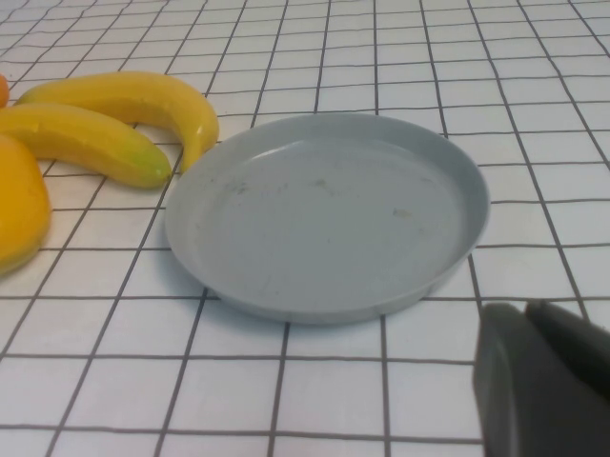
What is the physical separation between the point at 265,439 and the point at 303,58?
0.379m

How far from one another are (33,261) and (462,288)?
9.81 inches

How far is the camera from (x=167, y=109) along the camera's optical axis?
42.3 cm

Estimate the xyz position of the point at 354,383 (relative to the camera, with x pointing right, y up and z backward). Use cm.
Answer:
(2.3, -6.6, -26.6)

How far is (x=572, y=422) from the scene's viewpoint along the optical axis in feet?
0.224

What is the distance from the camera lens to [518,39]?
0.518 m

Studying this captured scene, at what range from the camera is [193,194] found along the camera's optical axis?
1.214 ft

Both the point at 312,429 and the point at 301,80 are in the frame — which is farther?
the point at 301,80

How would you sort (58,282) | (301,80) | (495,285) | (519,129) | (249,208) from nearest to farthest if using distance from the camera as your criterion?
(495,285), (58,282), (249,208), (519,129), (301,80)

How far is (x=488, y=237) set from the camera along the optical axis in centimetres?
33.1

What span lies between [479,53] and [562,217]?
8.76 inches

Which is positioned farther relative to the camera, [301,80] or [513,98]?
[301,80]

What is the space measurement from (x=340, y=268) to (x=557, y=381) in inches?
9.38

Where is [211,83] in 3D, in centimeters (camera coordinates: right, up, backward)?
(-8.1, 13.9, -51.2)

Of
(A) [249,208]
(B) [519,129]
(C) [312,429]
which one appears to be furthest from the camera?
(B) [519,129]

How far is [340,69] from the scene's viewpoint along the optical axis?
0.508 meters

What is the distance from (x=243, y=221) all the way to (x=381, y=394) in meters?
0.147

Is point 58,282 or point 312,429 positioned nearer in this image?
point 312,429

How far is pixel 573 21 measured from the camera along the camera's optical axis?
1.759 feet

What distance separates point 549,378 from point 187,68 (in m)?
0.512

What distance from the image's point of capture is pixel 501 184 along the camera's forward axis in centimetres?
36.7

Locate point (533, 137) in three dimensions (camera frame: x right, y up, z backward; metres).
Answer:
(0.158, 0.071, -0.402)

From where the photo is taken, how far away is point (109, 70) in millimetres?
550
